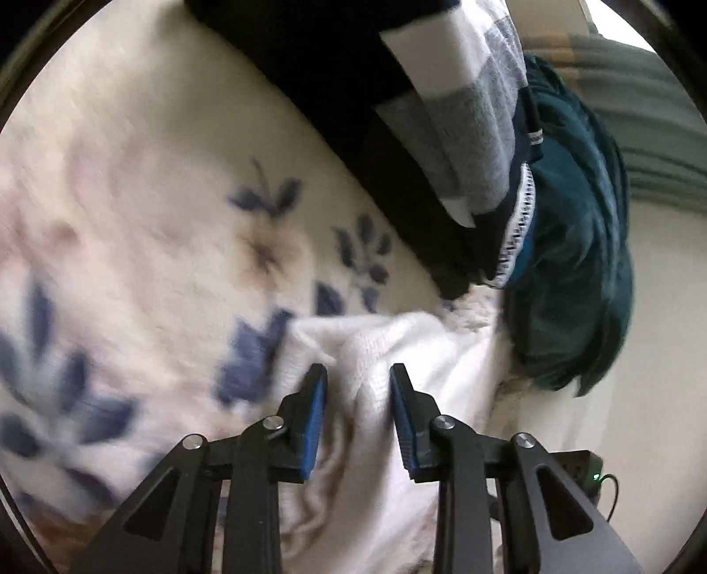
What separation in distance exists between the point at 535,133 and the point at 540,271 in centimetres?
26.2

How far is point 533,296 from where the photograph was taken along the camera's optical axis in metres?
0.45

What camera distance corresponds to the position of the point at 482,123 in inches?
3.92

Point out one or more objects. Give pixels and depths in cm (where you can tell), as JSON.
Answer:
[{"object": "flowery blanket", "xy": [132, 198]}, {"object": "white cloth", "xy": [397, 353]}, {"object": "teal garment", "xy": [574, 264], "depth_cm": 36.1}]

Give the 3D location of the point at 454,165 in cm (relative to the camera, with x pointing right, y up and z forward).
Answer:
(5.6, 7.4, 13.1)

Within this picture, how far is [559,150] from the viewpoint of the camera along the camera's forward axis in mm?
310

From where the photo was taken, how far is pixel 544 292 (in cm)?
42.8

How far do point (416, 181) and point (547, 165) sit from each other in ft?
1.09

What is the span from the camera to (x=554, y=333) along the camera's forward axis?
495 millimetres

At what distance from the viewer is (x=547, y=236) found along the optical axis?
352 mm

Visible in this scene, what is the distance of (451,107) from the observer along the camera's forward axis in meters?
0.10

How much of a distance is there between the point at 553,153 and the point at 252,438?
513 millimetres

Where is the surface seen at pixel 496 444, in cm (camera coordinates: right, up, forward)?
(4.4, -4.5, 6.7)

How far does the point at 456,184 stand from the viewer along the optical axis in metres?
0.14

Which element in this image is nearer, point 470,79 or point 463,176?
point 470,79

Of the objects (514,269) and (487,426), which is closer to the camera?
(514,269)

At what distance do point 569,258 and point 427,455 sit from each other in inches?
18.63

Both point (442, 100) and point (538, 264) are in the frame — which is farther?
point (538, 264)
